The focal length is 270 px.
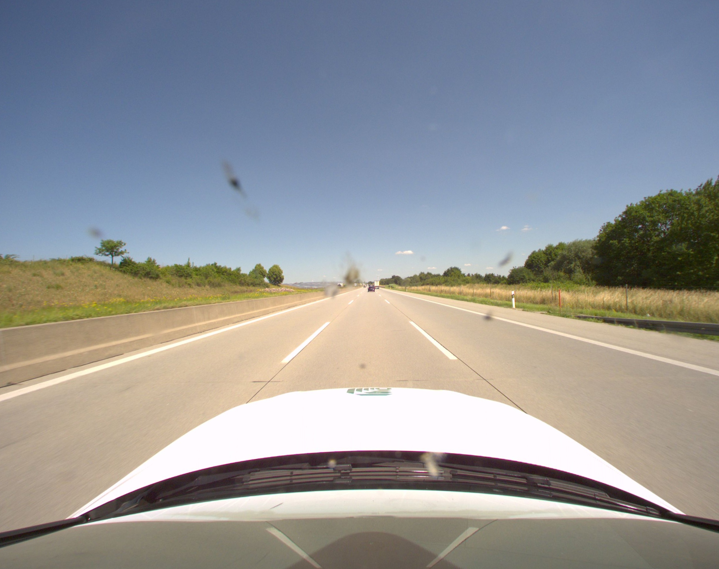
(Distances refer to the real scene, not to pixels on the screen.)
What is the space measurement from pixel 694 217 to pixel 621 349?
1676 inches

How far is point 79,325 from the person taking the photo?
5908 mm

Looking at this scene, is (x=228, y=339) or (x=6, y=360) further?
(x=228, y=339)

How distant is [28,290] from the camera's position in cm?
2813

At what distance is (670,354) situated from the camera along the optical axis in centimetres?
552

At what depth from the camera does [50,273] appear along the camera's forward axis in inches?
1337

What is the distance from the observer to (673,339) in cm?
695

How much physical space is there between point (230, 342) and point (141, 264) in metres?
51.6

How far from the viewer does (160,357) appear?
626 centimetres

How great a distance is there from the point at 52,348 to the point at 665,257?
57.6m

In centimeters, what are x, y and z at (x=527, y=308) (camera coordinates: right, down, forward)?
(1055, 147, 1692)

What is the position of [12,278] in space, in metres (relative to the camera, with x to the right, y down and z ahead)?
(-36.06, -0.65, 29.36)

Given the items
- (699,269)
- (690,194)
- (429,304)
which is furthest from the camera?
(690,194)

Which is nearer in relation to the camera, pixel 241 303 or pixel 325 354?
pixel 325 354

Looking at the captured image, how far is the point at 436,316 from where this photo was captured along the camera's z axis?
13400 mm

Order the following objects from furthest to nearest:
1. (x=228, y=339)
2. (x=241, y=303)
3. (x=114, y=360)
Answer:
(x=241, y=303)
(x=228, y=339)
(x=114, y=360)

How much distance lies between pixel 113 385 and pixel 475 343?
24.1 feet

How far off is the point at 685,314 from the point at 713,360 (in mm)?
8968

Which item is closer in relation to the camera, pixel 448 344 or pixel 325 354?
pixel 325 354

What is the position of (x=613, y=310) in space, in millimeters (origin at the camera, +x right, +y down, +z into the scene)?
(12374, 1275, 13057)

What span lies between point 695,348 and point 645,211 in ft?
157

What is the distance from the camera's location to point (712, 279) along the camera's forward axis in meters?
31.6

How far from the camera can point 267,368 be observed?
5.25 meters
